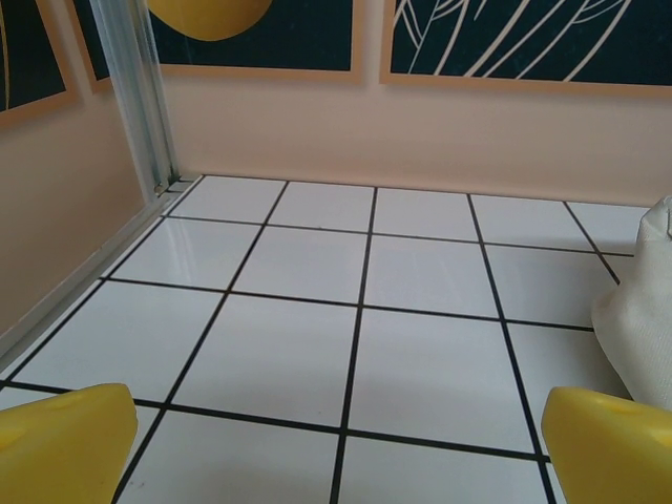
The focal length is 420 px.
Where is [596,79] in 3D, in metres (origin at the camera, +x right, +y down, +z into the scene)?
(0.260, -0.173, 0.406)

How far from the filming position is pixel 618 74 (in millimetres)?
401

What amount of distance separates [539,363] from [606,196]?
307mm

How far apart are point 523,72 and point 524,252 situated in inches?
7.49

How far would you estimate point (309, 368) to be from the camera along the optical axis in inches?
9.92

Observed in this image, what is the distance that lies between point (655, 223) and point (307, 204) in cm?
28.8

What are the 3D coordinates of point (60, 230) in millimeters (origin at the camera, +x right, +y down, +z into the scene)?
(-246, -22, 370)

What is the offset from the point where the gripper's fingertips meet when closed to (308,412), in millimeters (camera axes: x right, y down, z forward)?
(-16, 52, 133)

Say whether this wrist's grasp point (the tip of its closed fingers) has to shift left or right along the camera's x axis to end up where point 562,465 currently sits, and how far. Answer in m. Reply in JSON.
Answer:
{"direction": "right", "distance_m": 0.047}

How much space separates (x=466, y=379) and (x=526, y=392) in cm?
3.4

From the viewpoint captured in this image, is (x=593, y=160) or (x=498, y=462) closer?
(x=498, y=462)

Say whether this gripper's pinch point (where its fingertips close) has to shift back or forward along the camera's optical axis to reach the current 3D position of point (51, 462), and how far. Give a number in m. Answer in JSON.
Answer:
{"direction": "back", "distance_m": 0.024}

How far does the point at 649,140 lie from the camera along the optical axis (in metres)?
0.428

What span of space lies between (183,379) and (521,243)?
0.298 metres

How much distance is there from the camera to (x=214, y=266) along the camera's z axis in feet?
1.107

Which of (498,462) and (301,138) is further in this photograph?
(301,138)

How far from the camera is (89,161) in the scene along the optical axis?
1.333ft

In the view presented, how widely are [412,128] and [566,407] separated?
41.0cm

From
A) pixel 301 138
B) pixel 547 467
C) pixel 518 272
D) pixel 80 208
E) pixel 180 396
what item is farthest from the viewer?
pixel 301 138

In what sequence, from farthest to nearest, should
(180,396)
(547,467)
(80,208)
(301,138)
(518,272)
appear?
(301,138) → (80,208) → (518,272) → (180,396) → (547,467)

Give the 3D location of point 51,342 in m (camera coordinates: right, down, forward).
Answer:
(-0.183, 0.057, 0.266)

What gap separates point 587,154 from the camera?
444mm

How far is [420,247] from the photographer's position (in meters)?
0.362

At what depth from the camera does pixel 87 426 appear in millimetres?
79

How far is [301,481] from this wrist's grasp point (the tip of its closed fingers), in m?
0.127

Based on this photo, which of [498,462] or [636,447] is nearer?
[636,447]

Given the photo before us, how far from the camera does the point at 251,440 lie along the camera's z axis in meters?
0.213
